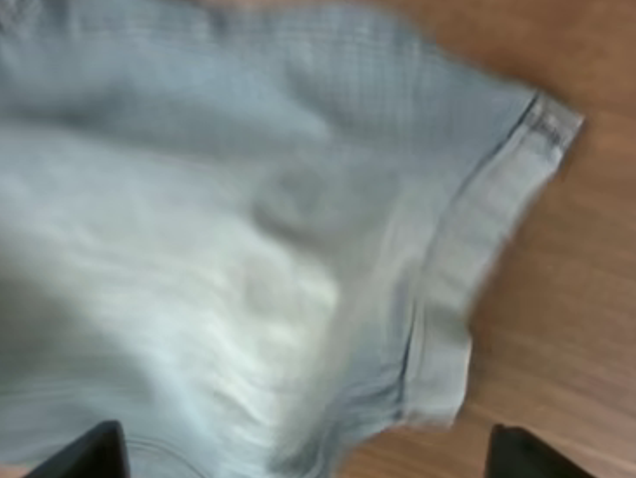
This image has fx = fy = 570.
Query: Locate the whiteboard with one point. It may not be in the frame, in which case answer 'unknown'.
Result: unknown
Query: How far off is the hemmed leg seen at 204,280 from the hand's fingertips? Roughly is fine. Tell me briefly. It may not be in the frame, in which case answer 'unknown'.
Result: 24 centimetres in a straight line.
